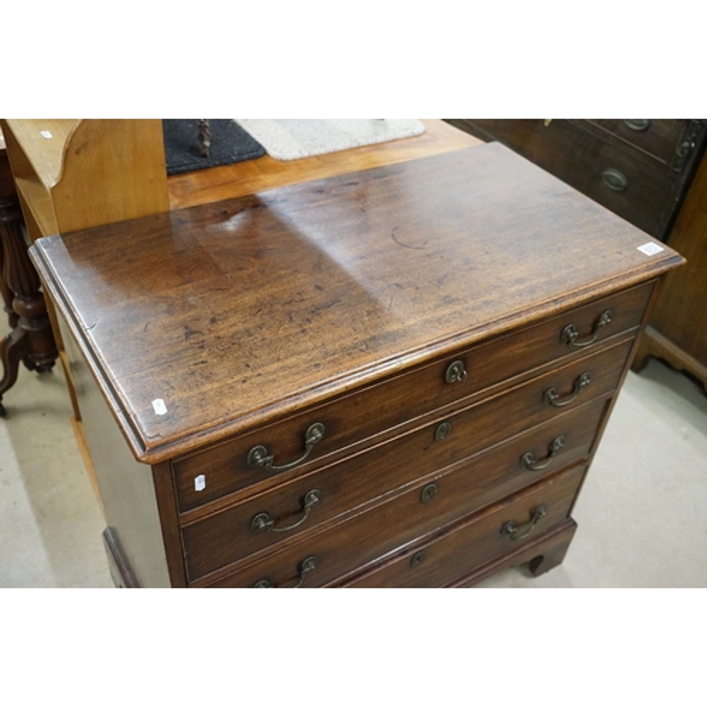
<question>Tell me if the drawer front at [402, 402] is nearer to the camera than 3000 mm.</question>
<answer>Yes</answer>
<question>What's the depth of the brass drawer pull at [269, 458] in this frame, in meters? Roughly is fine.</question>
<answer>~1.48 m</answer>
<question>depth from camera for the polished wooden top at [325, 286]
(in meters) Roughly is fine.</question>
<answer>~1.59 m</answer>
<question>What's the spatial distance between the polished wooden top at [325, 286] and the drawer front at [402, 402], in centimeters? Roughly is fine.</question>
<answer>~20 cm</answer>
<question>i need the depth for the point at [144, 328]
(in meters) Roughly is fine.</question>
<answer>~1.49 m</answer>
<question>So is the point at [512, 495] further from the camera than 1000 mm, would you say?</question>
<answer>Yes</answer>
